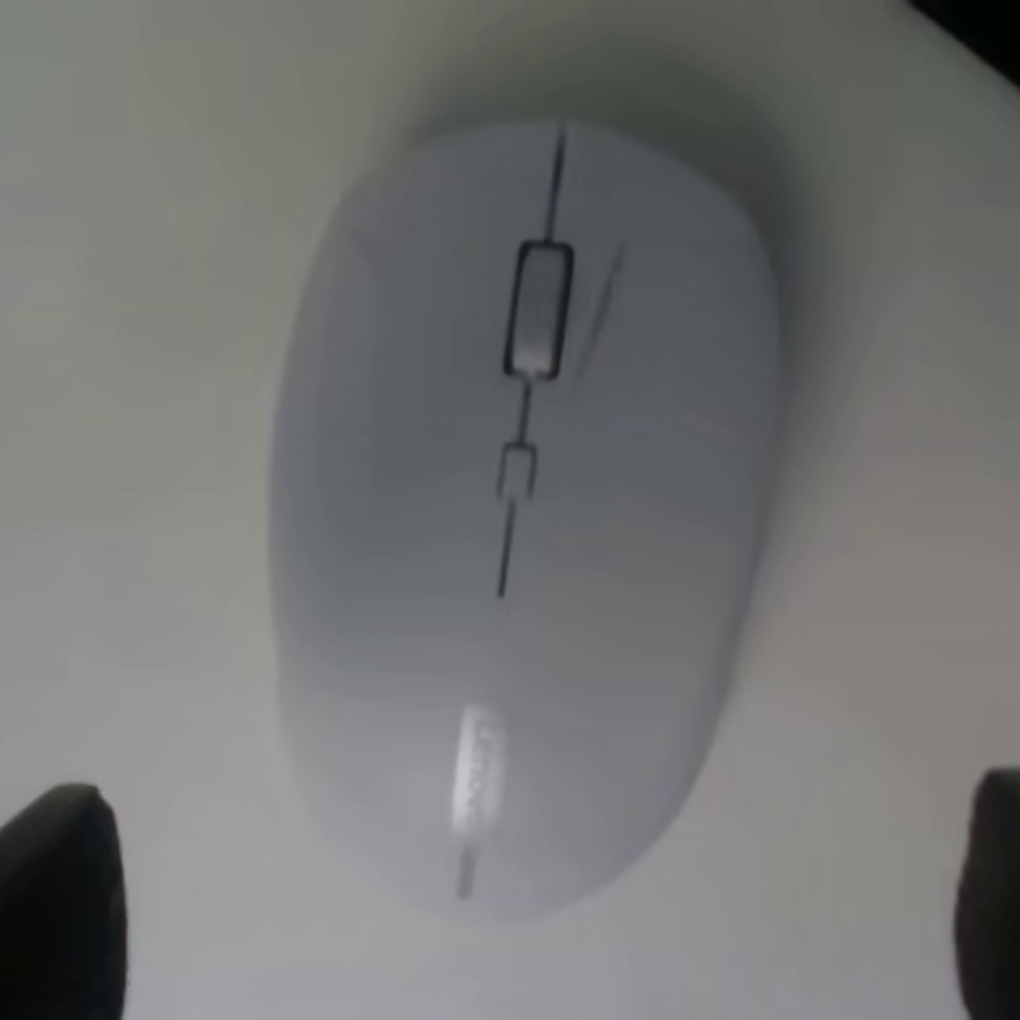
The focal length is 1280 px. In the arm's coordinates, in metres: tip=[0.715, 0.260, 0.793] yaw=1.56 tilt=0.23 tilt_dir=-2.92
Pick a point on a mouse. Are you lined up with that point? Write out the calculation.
Mouse: at (519, 511)
Going straight down, the gripper lands at: (528, 721)
Gap right in the picture ≈ 0.000 m
Gap up in the picture ≈ 0.025 m
Picture right, in the arm's axes = (cos(yaw), sin(yaw)) = (cos(1.56), sin(1.56)) = (0.011, 1.000)
Picture up, in the arm's axes = (-sin(yaw), cos(yaw)) = (-1.000, 0.011)
Move = gap right · picture right + gap up · picture up = 0.000 · (0.011, 1.000) + 0.025 · (-1.000, 0.011) = (-0.025, 0.000) m
Goal = tip + move = (0.715, 0.260) + (-0.025, 0.000) = (0.690, 0.260) m
Distance to move = √((-0.025)² + 0.000²) = 0.025 m
Lined up (within 0.02 m)? 0.025 ≥ 0.02, so no
